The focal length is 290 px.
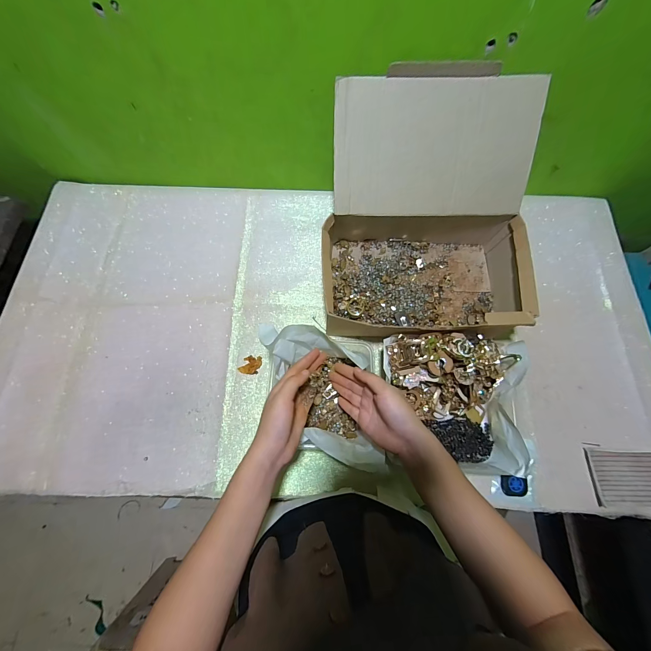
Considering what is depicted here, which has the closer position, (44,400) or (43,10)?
(43,10)

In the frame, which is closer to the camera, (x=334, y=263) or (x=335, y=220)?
(x=335, y=220)

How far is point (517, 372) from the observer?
1.430ft

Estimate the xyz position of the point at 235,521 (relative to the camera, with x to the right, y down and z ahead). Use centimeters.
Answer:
(-9.2, 20.1, 29.3)

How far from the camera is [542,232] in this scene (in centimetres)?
59.8

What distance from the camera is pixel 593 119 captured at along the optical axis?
52.0 centimetres

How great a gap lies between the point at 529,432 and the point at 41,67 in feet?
3.134

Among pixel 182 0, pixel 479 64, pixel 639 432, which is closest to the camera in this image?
pixel 182 0

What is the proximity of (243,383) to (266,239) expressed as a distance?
29.8 cm

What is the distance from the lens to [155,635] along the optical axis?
25.3cm

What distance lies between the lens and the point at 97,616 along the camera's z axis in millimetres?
954

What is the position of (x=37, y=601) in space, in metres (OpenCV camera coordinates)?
(-0.983, 0.944, 0.980)

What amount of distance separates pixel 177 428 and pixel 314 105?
0.571 meters

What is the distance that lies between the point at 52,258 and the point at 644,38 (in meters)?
1.067

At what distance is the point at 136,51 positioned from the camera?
1.333 ft

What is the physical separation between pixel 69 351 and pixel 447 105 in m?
0.747

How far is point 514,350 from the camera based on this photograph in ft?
1.458

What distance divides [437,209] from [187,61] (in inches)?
17.14

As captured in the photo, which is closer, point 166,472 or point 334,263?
point 166,472

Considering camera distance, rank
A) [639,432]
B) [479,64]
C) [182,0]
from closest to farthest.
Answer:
[182,0]
[479,64]
[639,432]

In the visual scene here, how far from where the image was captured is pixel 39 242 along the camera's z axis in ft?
1.878

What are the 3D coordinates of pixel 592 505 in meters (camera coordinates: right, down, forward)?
(0.408, 0.275, 0.438)

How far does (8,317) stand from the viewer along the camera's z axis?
20.60 inches
